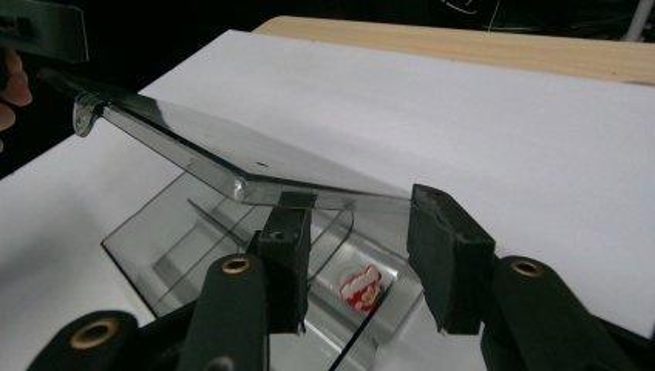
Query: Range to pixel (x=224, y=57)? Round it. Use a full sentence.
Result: From the lens, pixel (x=224, y=57) is about 50 centimetres away.
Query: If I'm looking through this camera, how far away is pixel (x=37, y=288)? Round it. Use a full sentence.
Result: The camera is separated from pixel (x=37, y=288) by 28 centimetres.
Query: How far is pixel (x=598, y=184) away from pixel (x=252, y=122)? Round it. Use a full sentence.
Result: A straight line from pixel (x=598, y=184) to pixel (x=252, y=122) would be 30 centimetres long.
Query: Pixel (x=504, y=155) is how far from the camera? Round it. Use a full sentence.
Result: Along the camera's viewing axis, pixel (x=504, y=155) is 24 centimetres out.
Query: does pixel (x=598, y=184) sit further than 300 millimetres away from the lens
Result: No
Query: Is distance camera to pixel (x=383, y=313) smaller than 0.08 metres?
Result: No
